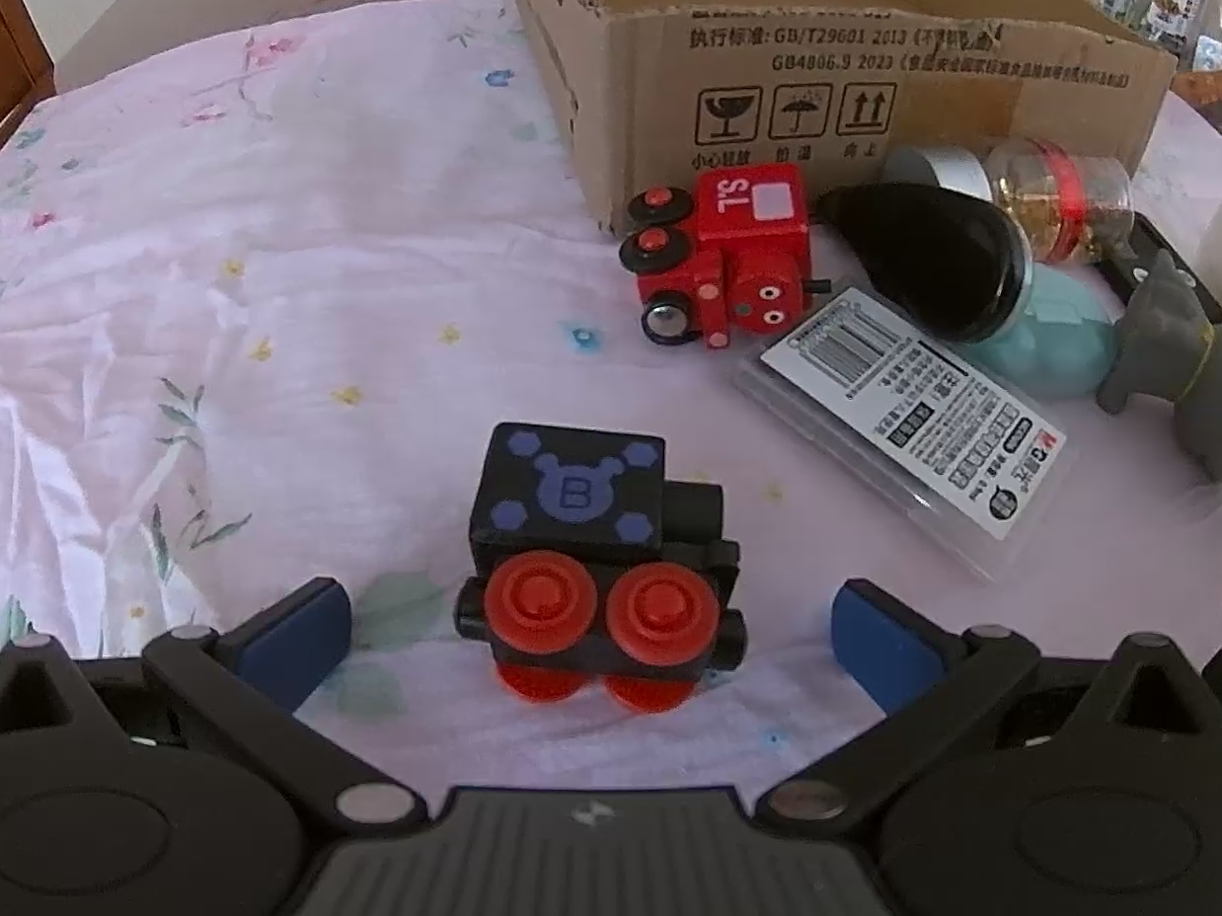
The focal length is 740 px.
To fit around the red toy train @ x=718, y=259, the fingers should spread 5 cm.
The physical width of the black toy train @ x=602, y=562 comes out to 5 cm.
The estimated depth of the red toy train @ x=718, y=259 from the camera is 18 cm.
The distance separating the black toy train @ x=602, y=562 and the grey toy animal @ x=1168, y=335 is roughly 17 cm.
